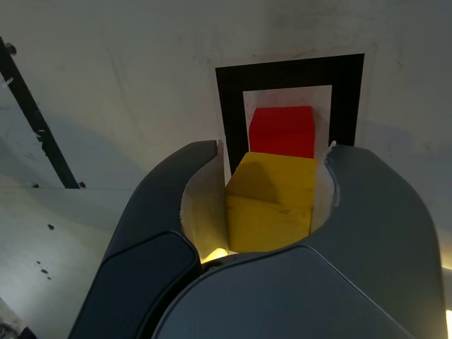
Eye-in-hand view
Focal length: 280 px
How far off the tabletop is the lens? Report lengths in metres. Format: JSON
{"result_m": 0.197}
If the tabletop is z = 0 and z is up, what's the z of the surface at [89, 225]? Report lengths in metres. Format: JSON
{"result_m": 0.000}
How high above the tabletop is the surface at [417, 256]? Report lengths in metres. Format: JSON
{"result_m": 0.149}
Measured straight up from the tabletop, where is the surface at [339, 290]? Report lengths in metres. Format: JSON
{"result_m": 0.160}
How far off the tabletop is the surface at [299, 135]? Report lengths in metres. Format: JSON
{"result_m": 0.039}
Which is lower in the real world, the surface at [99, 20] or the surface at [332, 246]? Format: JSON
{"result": "surface at [99, 20]"}
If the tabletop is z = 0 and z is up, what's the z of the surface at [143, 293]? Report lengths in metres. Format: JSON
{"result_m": 0.165}
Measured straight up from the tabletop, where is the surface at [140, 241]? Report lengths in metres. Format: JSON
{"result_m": 0.151}
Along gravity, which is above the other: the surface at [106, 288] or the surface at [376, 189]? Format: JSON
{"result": "surface at [106, 288]"}
